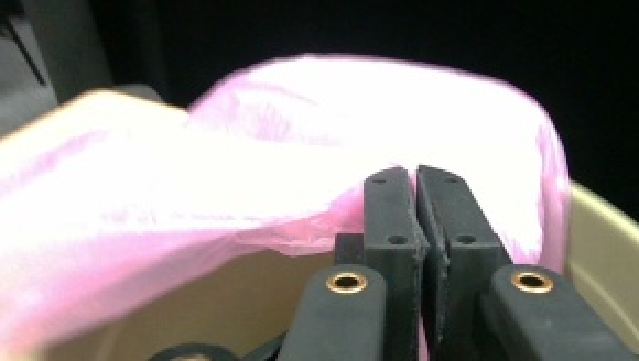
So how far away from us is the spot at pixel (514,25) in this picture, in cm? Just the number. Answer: 103.0
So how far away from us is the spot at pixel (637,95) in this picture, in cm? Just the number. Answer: 100.3
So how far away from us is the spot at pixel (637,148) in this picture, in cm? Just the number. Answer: 106.5
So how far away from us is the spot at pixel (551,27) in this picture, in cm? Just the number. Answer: 100.1
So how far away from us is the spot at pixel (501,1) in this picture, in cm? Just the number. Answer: 101.3
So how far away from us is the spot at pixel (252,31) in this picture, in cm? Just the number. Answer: 130.9
